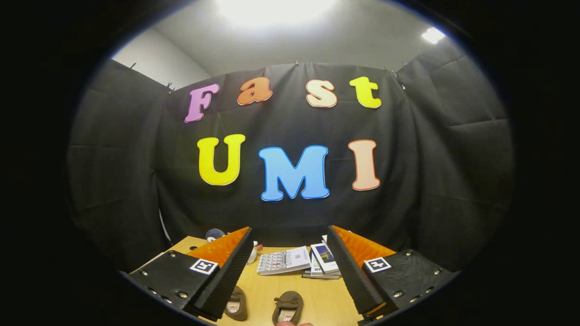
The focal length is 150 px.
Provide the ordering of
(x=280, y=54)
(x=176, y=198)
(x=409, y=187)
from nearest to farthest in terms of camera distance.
(x=409, y=187) < (x=176, y=198) < (x=280, y=54)

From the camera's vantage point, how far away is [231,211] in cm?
78.6

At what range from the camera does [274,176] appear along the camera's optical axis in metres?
0.766

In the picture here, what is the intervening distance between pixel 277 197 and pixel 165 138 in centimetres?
102.7

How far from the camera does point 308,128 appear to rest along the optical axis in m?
0.766

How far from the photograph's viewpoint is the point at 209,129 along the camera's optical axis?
0.850m

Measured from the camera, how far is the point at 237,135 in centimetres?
81.8

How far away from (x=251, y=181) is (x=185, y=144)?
583 mm

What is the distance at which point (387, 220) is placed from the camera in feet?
2.221

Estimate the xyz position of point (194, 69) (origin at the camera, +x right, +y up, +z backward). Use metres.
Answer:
(-1.621, 1.858, -1.728)

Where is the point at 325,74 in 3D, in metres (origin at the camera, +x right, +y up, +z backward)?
(0.216, 0.637, -0.788)

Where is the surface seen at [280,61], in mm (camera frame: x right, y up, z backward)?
(-149, 1769, -1839)

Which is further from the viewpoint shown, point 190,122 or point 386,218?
point 190,122

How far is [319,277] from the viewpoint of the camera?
432 millimetres

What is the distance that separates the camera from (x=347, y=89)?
758 mm

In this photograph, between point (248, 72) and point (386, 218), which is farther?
point (248, 72)

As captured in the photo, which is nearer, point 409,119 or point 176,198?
point 409,119

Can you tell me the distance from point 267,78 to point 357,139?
2.259 feet

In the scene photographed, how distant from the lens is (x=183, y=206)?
2.743 ft

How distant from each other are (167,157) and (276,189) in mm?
873

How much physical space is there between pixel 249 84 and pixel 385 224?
1.269 metres

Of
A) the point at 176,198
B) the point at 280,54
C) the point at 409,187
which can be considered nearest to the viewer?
the point at 409,187

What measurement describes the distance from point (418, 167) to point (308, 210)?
27.61 inches
